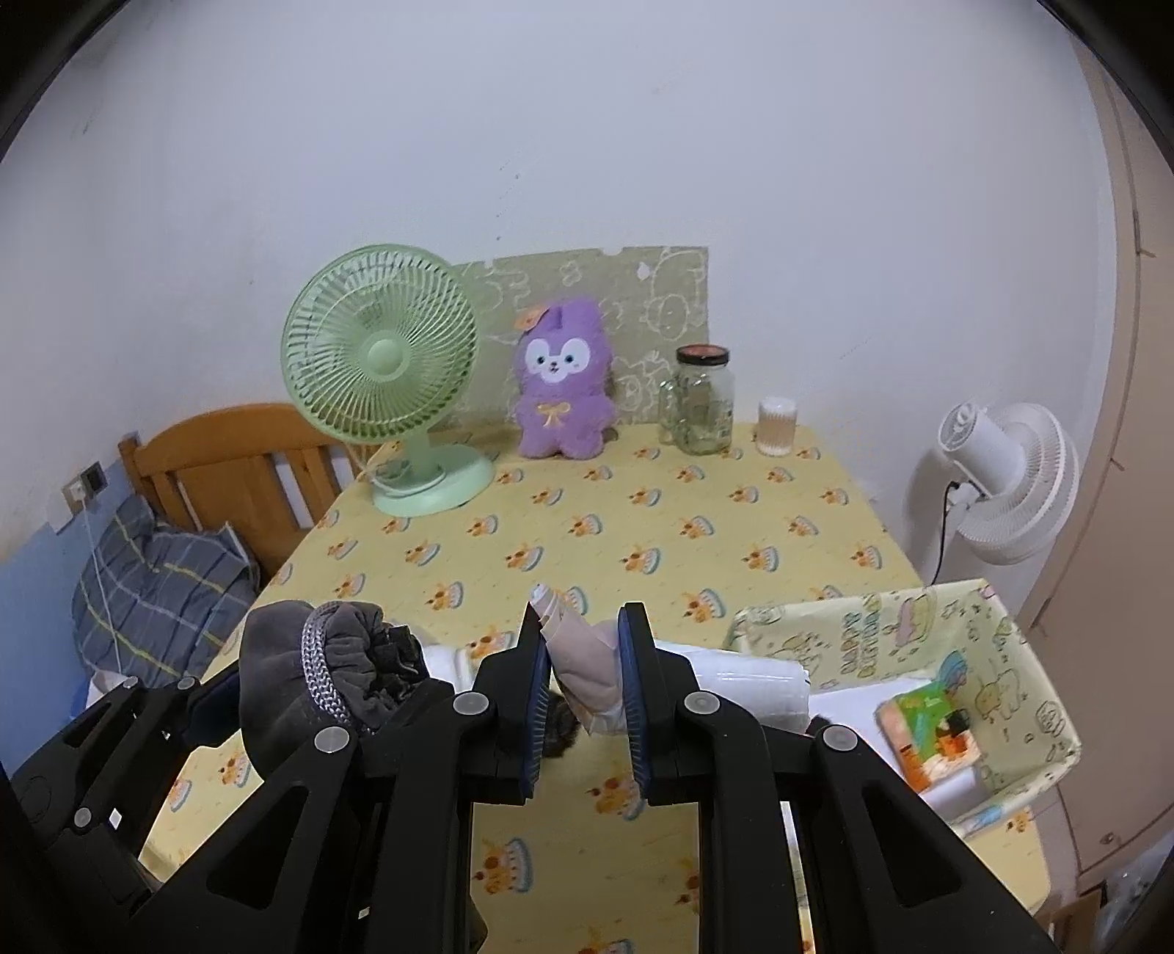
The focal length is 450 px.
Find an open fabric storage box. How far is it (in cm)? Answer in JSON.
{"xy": [866, 631], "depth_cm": 23.3}
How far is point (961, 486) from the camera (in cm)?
55.2
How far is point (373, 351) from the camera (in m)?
0.387
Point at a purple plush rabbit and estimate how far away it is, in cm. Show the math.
Pixel: (561, 389)
Endpoints: (520, 382), (608, 377)
Span in the image = sqrt((608 - 520)^2 + (382 - 377)^2) = 88 px
Actual span ≈ 12.2 cm
Depth = focal length * actual span / span in the image = 450 * 12.2 / 88 = 62.4 cm
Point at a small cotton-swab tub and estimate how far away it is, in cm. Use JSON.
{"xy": [777, 425], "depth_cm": 57.5}
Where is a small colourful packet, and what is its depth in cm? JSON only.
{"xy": [932, 730], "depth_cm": 19.5}
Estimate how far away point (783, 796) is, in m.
0.063
